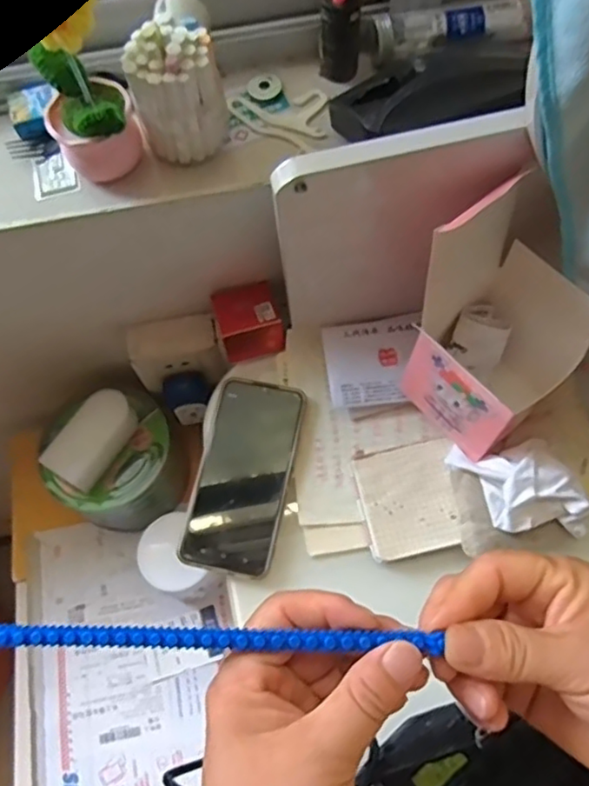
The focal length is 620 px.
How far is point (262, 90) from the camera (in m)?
0.468
